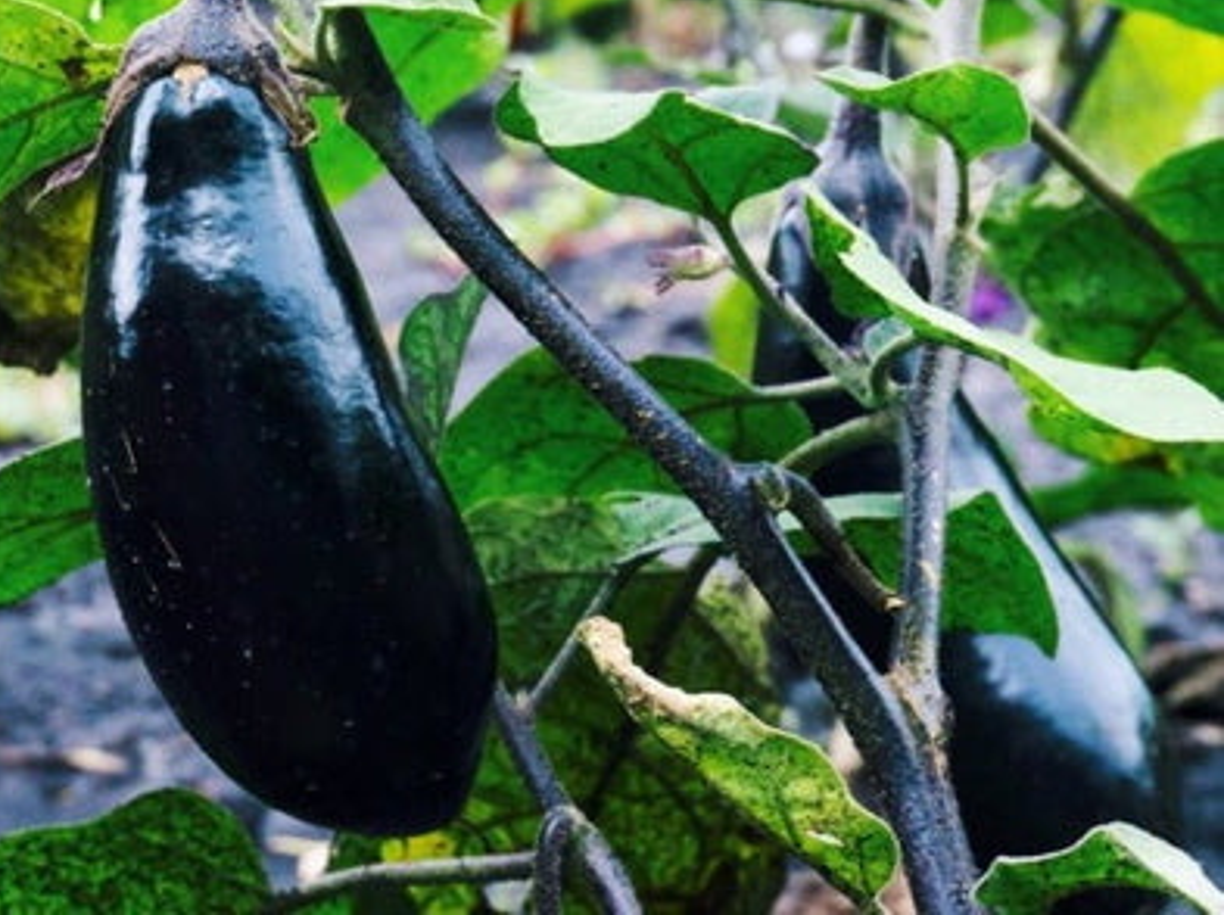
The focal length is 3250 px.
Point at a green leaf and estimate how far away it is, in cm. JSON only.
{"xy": [590, 440], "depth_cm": 90.8}
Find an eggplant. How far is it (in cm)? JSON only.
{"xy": [269, 449], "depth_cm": 66.7}
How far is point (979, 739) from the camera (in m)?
0.83
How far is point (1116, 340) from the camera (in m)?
1.02
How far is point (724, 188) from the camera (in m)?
0.75
